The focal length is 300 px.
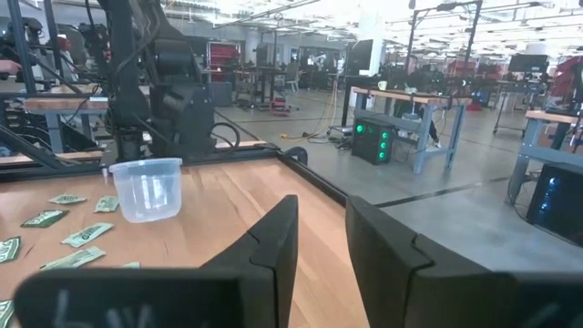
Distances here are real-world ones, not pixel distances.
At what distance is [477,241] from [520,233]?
0.441 metres

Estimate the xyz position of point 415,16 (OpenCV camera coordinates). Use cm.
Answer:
(172.6, -201.9, 405.8)

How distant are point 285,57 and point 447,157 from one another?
3.105 metres

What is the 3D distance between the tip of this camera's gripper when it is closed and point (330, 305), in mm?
262

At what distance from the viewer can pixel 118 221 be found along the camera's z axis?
0.472 meters

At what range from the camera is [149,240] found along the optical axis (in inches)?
16.82

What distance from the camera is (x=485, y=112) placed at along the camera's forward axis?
16.676 ft

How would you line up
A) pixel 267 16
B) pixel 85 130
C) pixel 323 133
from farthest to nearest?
pixel 267 16
pixel 323 133
pixel 85 130

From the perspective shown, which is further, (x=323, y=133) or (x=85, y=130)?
(x=323, y=133)

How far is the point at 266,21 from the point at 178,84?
16.840 feet

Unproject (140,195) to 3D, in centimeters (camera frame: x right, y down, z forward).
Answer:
(-22.4, 4.8, 44.2)

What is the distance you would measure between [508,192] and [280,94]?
146.79 inches

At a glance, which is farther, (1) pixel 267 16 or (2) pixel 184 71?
(1) pixel 267 16

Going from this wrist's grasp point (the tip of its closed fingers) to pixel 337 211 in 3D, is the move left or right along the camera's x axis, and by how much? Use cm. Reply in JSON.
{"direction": "right", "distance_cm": 7.6}

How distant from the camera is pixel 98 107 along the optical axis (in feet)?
5.330

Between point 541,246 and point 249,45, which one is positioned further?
point 249,45

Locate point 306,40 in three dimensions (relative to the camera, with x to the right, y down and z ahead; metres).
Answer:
(0.276, -2.136, 5.148)

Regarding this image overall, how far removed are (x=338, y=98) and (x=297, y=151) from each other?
173.77 inches

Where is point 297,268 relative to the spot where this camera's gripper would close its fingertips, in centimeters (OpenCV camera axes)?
(-0.2, 11.9, 27.9)

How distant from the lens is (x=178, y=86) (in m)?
0.462

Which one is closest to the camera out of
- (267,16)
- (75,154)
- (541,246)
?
(75,154)

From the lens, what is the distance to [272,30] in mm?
5094

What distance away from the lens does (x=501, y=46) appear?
4.412 meters

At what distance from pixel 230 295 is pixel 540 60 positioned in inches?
209.01

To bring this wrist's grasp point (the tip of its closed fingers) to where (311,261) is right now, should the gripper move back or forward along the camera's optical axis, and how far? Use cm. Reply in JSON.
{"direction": "forward", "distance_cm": 29.3}

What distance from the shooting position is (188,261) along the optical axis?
0.387 meters

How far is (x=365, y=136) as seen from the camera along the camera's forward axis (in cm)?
355.2
